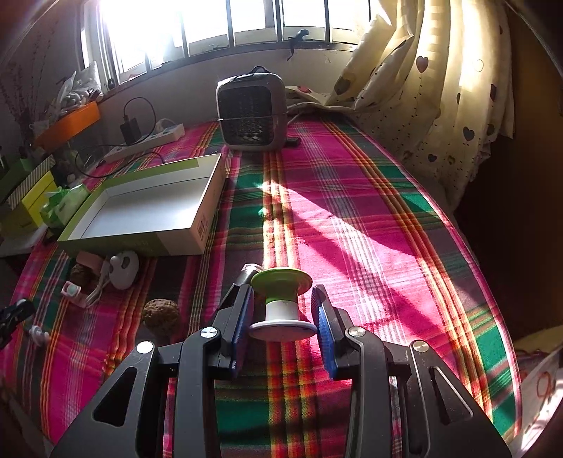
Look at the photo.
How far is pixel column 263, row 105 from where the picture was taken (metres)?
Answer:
0.28 m
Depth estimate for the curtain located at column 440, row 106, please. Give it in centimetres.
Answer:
42 cm
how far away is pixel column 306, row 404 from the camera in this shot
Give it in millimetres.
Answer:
105 mm
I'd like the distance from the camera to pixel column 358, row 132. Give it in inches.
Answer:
16 in
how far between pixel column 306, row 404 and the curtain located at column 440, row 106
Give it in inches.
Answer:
29 in
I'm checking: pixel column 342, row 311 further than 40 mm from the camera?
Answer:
Yes
